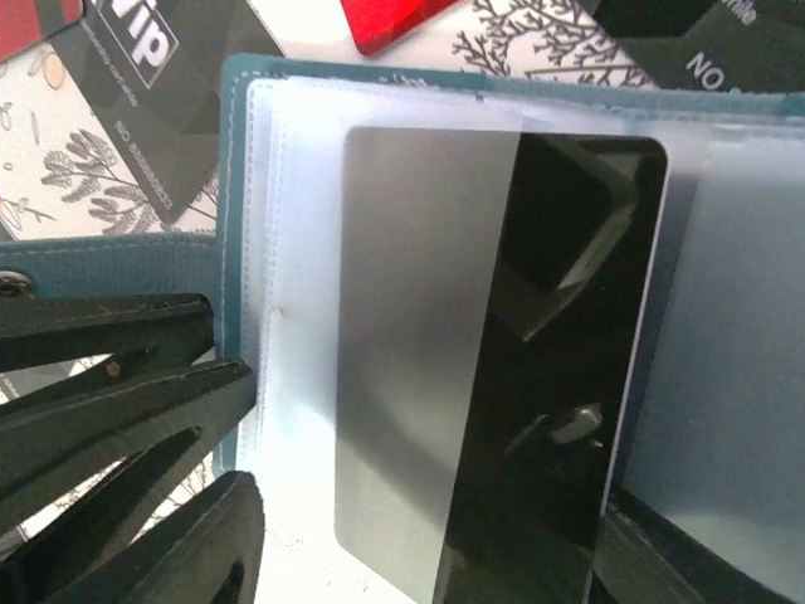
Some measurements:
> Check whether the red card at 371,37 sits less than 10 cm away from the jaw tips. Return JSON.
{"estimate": true}
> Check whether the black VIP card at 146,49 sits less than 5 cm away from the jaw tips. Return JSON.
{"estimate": false}
